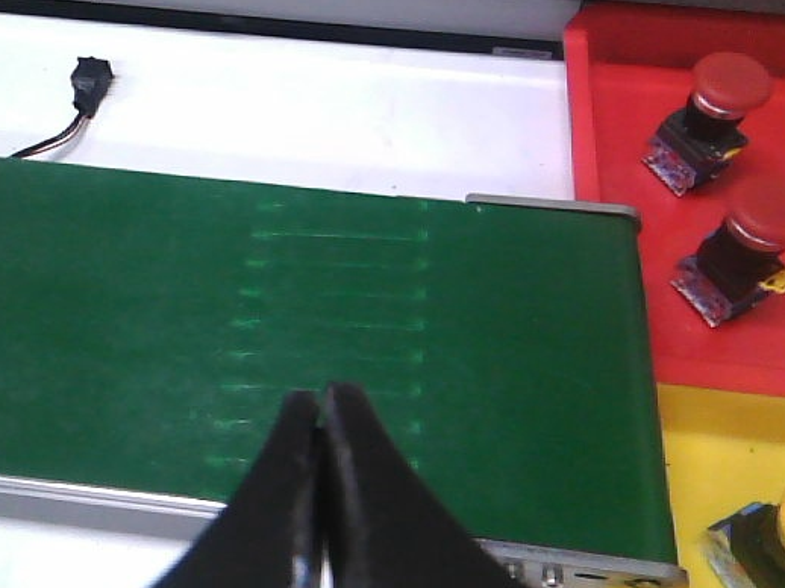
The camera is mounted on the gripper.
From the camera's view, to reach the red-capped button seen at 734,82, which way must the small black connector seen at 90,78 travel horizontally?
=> right
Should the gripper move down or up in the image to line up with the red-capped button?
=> up
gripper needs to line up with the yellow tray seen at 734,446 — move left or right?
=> right
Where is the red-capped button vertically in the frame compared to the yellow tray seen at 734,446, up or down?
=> up
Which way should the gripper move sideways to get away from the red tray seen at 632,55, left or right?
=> left
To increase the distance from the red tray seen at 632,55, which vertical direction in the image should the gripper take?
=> down
